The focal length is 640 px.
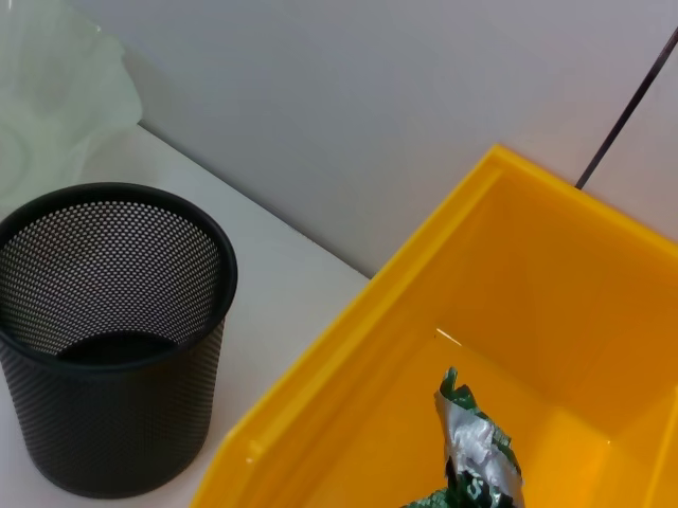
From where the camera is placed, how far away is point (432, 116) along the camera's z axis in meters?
0.302

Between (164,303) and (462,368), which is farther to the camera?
(462,368)

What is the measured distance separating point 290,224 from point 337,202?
4.5 cm

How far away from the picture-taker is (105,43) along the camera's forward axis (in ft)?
1.261

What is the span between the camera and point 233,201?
0.396m

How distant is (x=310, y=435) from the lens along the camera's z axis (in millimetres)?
221

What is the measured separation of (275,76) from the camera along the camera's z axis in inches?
13.38

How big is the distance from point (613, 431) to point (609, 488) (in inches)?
1.29

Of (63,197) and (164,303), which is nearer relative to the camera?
(63,197)

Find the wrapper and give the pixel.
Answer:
(476, 451)

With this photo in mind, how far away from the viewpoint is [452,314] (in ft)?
1.135

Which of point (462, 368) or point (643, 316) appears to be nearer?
point (643, 316)

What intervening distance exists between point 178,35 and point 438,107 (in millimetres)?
160

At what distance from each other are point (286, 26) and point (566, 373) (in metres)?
0.223

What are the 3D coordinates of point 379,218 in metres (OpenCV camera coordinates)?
(0.019, -0.021, 0.355)

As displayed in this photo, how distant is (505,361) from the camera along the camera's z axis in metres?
0.345

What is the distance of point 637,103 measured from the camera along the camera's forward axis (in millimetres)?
251

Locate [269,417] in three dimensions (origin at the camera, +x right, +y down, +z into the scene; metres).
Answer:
(-0.021, 0.045, 0.178)
